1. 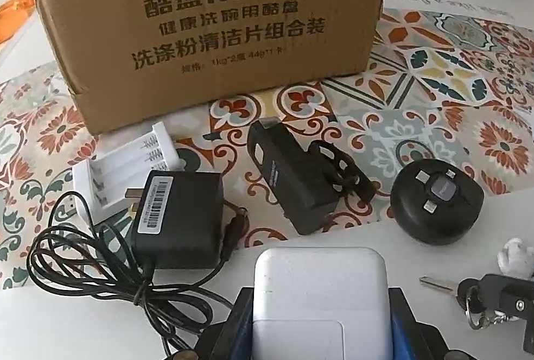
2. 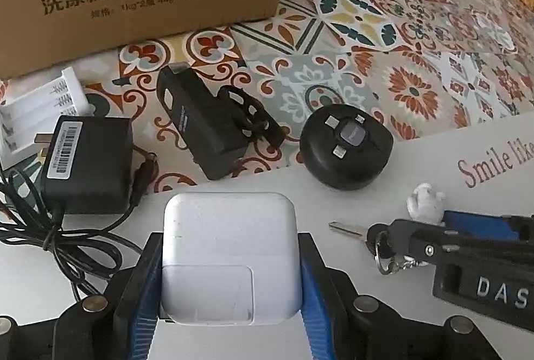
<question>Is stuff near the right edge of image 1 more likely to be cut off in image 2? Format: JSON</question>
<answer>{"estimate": "no"}</answer>
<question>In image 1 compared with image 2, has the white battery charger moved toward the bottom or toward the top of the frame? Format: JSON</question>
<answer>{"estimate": "toward the bottom"}</answer>
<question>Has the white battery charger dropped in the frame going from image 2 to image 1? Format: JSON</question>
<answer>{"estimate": "yes"}</answer>
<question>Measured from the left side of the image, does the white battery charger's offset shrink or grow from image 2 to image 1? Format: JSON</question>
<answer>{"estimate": "grow"}</answer>
